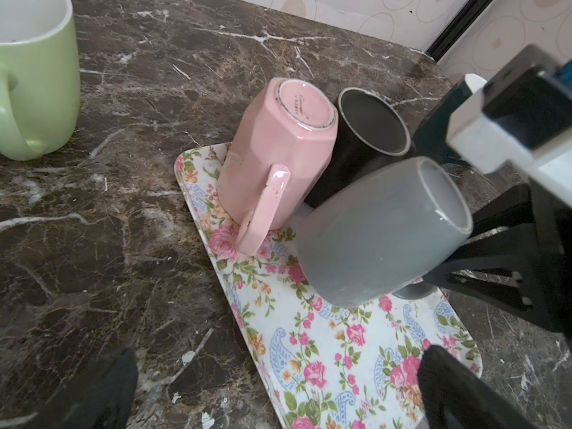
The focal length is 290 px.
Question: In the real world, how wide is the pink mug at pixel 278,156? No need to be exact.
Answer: 70mm

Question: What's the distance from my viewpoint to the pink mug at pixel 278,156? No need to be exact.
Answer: 204mm

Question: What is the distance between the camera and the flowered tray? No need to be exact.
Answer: 242mm

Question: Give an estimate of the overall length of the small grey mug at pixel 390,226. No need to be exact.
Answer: 114mm

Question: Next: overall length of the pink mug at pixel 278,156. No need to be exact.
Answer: 124mm

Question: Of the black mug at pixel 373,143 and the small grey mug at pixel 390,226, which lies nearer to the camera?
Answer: the small grey mug

